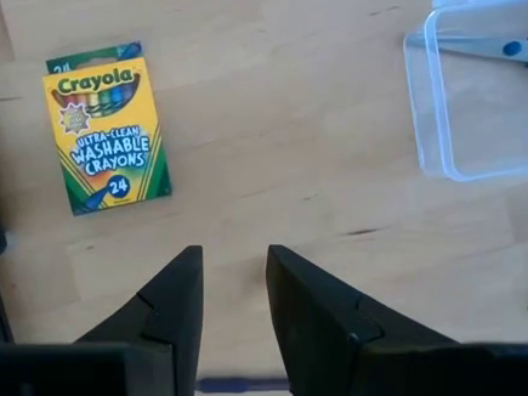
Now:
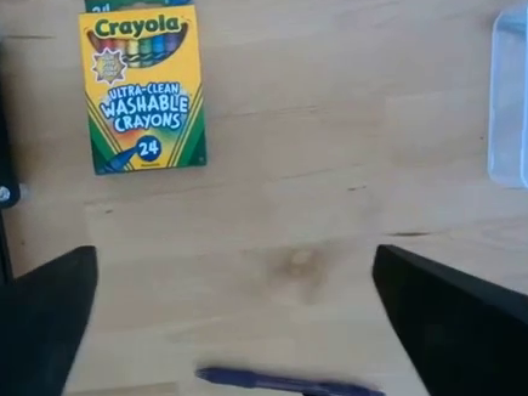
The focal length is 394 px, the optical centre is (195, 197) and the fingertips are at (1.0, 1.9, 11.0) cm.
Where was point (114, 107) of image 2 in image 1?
[83, 154]
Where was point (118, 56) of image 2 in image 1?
[81, 109]
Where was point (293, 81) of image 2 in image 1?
[240, 111]
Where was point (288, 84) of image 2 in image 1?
[236, 114]
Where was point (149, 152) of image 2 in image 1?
[120, 189]
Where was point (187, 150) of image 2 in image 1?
[153, 183]
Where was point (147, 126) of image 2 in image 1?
[115, 167]
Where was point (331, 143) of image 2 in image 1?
[282, 161]
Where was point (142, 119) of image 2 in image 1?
[109, 161]
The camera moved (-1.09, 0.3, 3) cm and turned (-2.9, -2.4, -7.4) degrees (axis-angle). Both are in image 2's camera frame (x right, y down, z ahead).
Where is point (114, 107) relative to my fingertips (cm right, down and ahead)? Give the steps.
Same point in image 1: (83, 154)
Lens distortion: small
With the camera's turn undone = (83, 154) rotated by (2.9, 2.4, 7.4) degrees = (108, 121)
Disparity in y = 121 - 107 = 14 px
Pixels from centre = 121 - 197 = -76 px
Depth = (focal length · move down - pixels from centre · move ahead) / disparity = (394 · 0.3 - (-76) · 3) / 14 = (118.2 - (-228)) / 14 = 346.2 / 14 = 24.7 cm
Right of the camera = (x - centre x) · depth / focal length = (114 - 195) · 24.7 / 394 = -5.1 cm
Down from the camera = (y - centre y) · depth / focal length = (107 - 197) · 24.7 / 394 = -5.6 cm
From the fingertips = (right, down, depth) - fingertips = (-5.1, -5.6, 24.7) - (1.0, 1.9, 11.0) = (-6.1, -7.5, 13.7) cm
Between the fingers? no
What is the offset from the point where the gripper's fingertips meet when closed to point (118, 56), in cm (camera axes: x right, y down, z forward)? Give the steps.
Same point in image 1: (81, 109)
Lens distortion: small
With the camera's turn undone = (81, 109) rotated by (2.9, 2.4, 7.4) degrees = (111, 76)
Disparity in y = 76 - 56 = 20 px
Pixels from centre = 76 - 197 = -121 px
Depth = (focal length · move down - pixels from centre · move ahead) / disparity = (394 · 0.3 - (-121) · 3) / 20 = (118.2 - (-363)) / 20 = 481.2 / 20 = 24.1 cm
Right of the camera = (x - centre x) · depth / focal length = (118 - 195) · 24.1 / 394 = -4.7 cm
Down from the camera = (y - centre y) · depth / focal length = (56 - 197) · 24.1 / 394 = -8.6 cm
From the fingertips = (right, down, depth) - fingertips = (-4.7, -8.6, 24.1) - (1.0, 1.9, 11.0) = (-5.7, -10.5, 13.1) cm
Between the fingers? no
